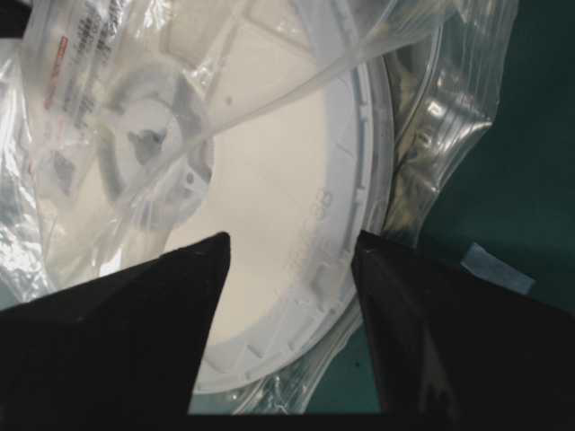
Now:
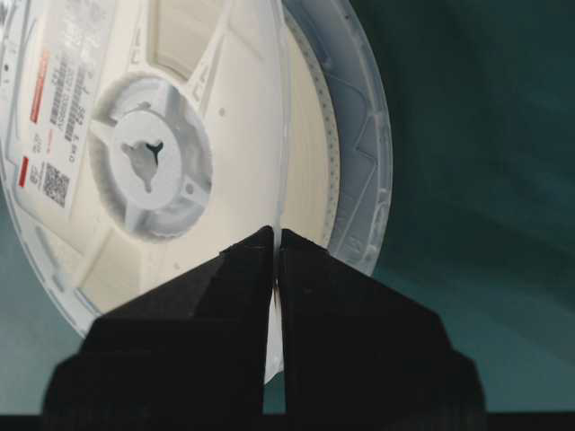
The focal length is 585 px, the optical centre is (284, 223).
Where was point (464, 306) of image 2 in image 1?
out of view
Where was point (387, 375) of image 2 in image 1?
on the gripper
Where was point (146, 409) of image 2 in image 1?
on the gripper
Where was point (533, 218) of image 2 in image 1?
out of view
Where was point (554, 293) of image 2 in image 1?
out of view
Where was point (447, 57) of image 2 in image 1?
out of view
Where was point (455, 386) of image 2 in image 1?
on the gripper
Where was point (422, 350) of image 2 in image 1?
on the gripper
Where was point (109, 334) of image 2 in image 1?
on the gripper
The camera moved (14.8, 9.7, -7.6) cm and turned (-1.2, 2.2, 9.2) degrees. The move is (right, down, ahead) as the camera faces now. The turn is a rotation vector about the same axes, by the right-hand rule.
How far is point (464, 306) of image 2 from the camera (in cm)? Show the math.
Match in image 1: out of view, so can't triangulate
Estimated depth ~ 17.0 cm
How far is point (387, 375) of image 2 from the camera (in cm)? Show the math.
Match in image 1: it moves with the camera, so can't triangulate
Estimated depth ~ 7.7 cm
